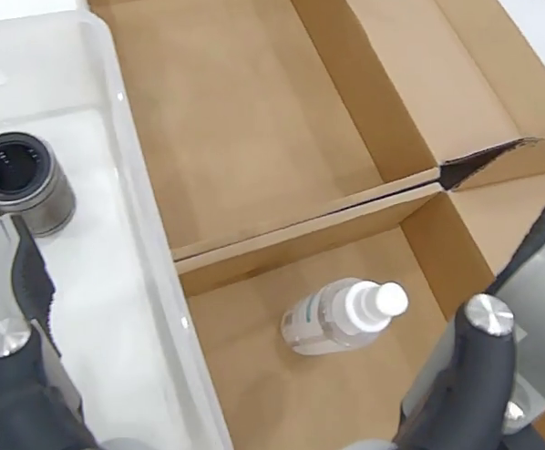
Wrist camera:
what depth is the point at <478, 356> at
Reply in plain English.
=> Seen from the camera, the point at <478, 356> lies at a depth of 3.2 in.
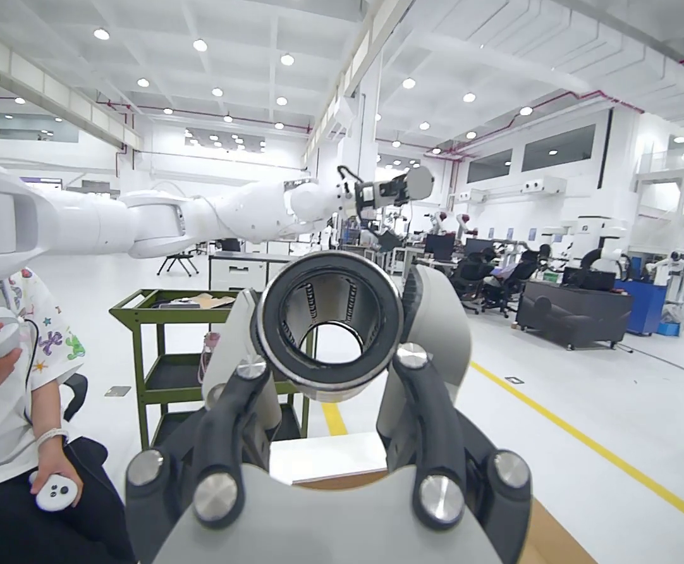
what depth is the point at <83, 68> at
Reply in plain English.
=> Seen from the camera, the point at <83, 68> lies at a depth of 190.7 in.
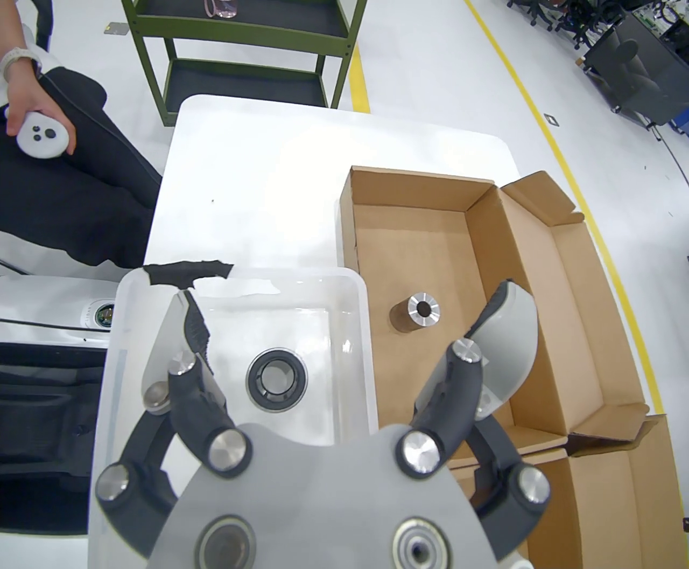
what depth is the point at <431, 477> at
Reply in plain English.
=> Seen from the camera, the point at <431, 477> lies at a depth of 2.1 in.
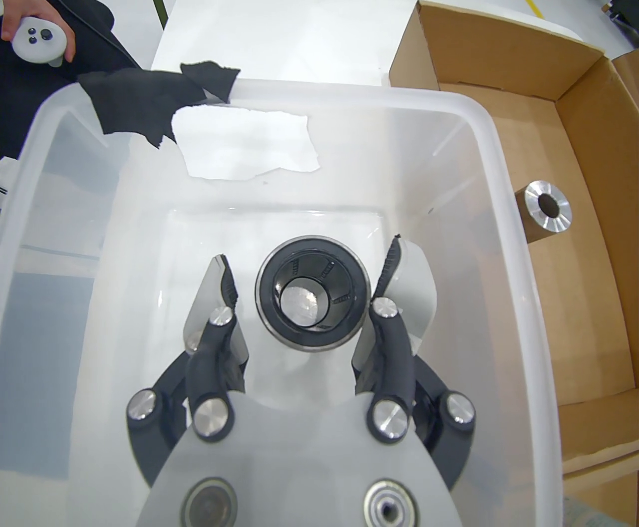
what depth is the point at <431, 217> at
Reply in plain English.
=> Seen from the camera, the point at <431, 217> lies at a depth of 5.6 in.
